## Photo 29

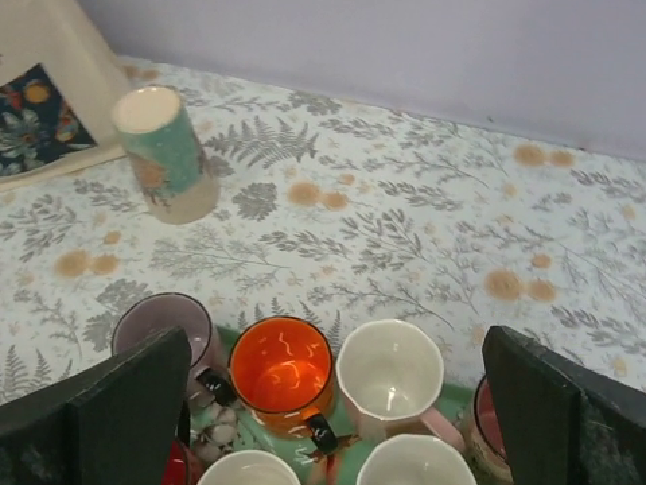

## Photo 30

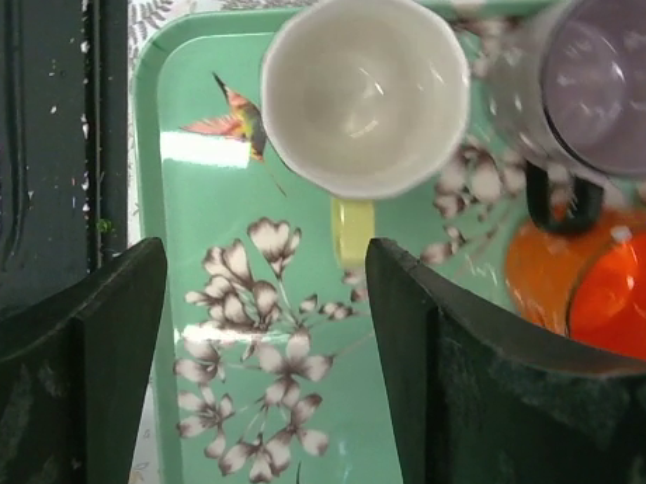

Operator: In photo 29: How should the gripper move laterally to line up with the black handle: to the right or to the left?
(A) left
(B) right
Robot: A
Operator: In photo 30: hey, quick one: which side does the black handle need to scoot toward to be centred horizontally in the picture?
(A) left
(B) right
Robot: A
